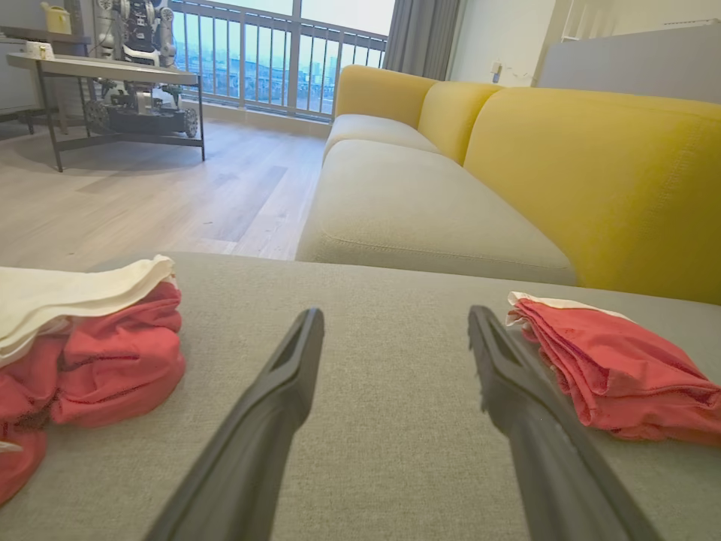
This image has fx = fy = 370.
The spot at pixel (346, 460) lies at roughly 0.23 m from the camera.
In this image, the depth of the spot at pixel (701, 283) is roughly 0.67 m.
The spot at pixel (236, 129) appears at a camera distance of 3.37 m.
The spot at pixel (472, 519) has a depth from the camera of 0.20 m.
